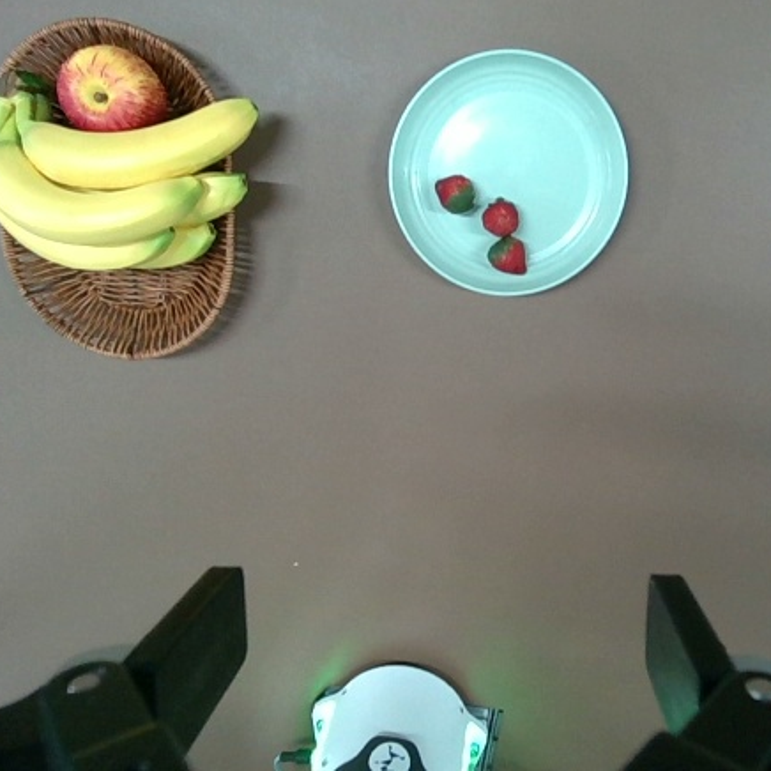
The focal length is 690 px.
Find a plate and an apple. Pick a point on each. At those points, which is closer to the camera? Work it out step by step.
Plate: pixel (513, 121), depth ≈ 57.4 cm
Apple: pixel (108, 91), depth ≈ 51.4 cm
Compare the depths: 51.4 < 57.4
Closer to the camera: apple
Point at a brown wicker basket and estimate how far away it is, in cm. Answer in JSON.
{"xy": [117, 312], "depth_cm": 62.0}
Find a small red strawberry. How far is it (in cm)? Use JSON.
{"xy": [455, 188], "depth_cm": 56.3}
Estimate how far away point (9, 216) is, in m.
0.51
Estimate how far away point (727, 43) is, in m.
0.56
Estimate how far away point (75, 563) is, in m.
0.70
